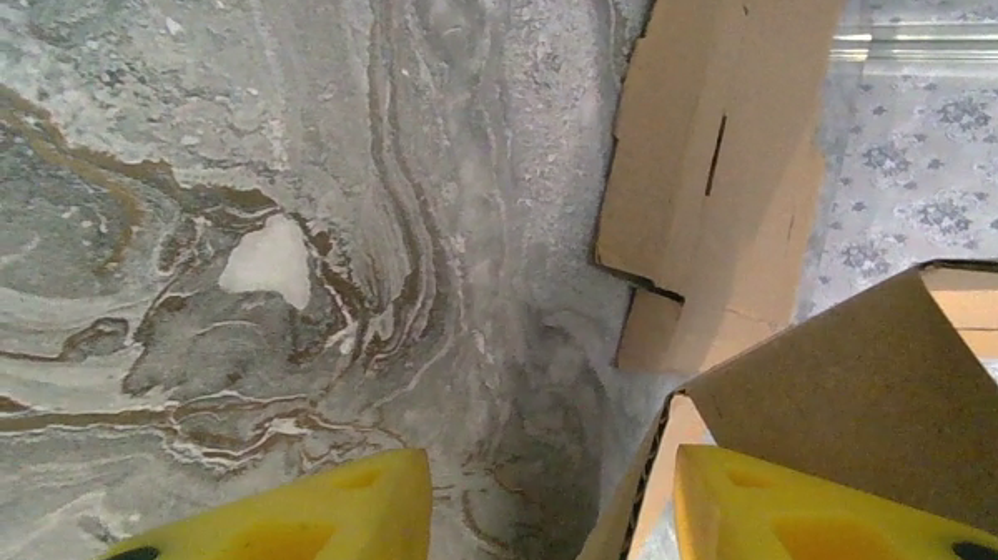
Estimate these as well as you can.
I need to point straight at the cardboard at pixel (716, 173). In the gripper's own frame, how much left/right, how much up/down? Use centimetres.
Right 8.3 cm / down 3.9 cm.
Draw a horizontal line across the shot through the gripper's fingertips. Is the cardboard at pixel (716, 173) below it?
No.
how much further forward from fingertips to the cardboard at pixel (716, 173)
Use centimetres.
23.8 cm.
